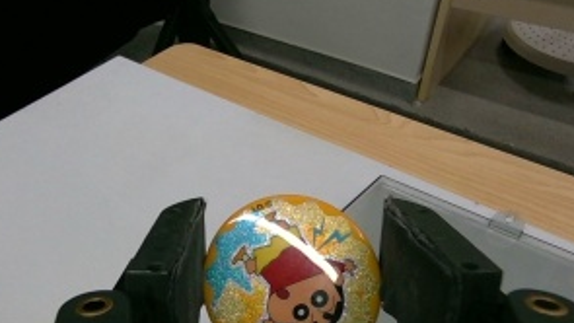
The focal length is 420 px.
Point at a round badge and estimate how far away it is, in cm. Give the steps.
Pixel: (290, 267)
Edges: (205, 285), (378, 285)
Size in pixels = 378 − 205 = 173 px
Actual size ≈ 3.7 cm
Distance = focal length × actual size ÷ size in pixels = 420 × 3.7 ÷ 173 = 9.0 cm
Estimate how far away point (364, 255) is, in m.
0.092
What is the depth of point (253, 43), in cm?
160.0
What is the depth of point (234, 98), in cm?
45.0
